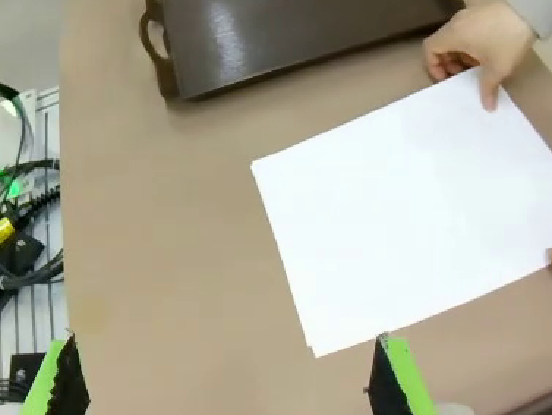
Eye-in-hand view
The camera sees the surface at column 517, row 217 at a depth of 47.6 centimetres.
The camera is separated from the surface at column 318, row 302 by 47.4 centimetres.
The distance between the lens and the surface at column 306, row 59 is 58.8 centimetres.
